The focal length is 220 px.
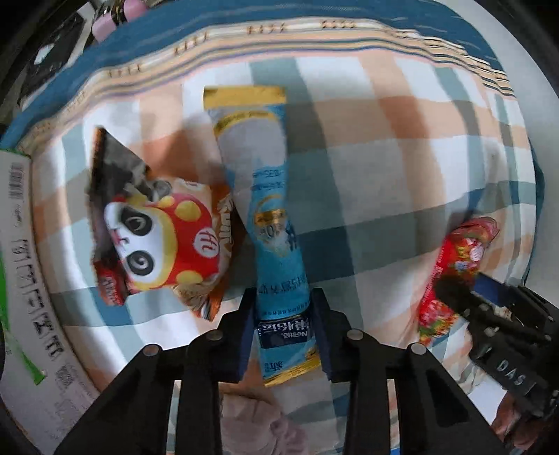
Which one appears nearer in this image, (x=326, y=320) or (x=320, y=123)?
(x=326, y=320)

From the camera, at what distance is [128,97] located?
9.5 centimetres

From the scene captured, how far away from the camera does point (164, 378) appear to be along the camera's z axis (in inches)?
2.18

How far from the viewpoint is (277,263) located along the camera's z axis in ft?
0.317

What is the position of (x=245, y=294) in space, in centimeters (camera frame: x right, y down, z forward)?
(-1.8, 2.9, 10.7)

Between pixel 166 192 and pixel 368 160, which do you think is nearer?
pixel 166 192

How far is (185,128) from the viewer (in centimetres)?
10.7

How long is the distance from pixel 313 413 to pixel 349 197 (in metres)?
0.174

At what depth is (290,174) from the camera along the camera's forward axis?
0.375ft

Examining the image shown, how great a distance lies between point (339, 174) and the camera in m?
0.115

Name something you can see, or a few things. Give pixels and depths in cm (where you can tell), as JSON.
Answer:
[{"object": "long blue sachet", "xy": [265, 210], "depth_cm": 9.4}, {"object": "white printed box", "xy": [24, 262]}, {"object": "panda packet", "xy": [164, 238]}, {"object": "checked bedspread", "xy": [402, 157], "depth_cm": 11.5}]

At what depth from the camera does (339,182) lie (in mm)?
116

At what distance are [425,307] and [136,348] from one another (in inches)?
8.82

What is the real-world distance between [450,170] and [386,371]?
5.77 inches

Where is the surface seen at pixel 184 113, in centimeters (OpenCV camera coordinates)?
(-5.9, -7.5, 10.5)

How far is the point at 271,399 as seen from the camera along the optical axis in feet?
0.432

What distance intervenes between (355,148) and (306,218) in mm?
51
